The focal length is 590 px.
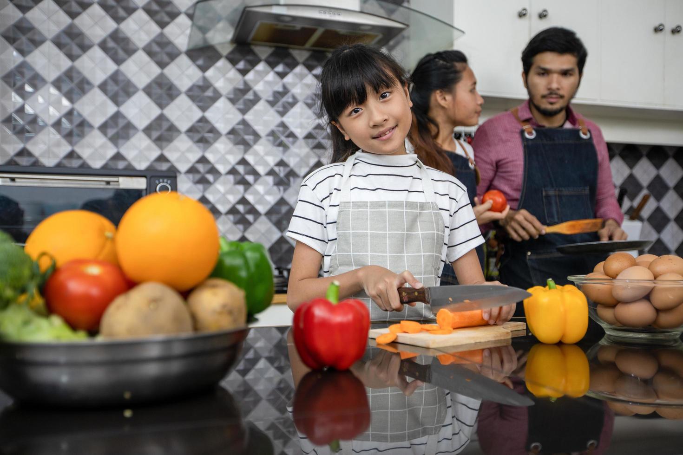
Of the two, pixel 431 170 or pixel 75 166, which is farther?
pixel 75 166

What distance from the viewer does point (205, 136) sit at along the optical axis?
94.0 inches

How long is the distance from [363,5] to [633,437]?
1972 millimetres

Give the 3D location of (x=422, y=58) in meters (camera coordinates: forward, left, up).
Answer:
(2.16, -0.30, 0.62)

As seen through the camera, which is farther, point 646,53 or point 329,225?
point 646,53

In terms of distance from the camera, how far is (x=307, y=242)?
121cm

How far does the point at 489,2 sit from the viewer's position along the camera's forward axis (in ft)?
7.91

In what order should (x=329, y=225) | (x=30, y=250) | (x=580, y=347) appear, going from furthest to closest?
(x=329, y=225) > (x=580, y=347) > (x=30, y=250)

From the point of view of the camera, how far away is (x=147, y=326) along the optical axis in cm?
42

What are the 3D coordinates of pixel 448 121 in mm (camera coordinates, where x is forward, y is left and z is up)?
(2096, -380, 378)

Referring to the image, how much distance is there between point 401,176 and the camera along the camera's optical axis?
1300 mm

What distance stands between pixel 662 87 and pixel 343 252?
2155 mm

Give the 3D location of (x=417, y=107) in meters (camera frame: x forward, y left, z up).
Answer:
(2.12, -0.27, 0.43)

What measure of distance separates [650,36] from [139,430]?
2882mm

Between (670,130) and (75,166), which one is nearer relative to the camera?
(75,166)

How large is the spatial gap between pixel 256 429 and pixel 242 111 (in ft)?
6.94

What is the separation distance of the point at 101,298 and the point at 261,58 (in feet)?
7.09

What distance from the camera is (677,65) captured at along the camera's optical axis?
268 centimetres

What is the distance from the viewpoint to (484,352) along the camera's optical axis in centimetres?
75

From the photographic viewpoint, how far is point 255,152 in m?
2.46

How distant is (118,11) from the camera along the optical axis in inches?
90.7

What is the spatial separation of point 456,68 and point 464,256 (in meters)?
1.00

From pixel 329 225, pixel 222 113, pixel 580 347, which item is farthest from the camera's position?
pixel 222 113
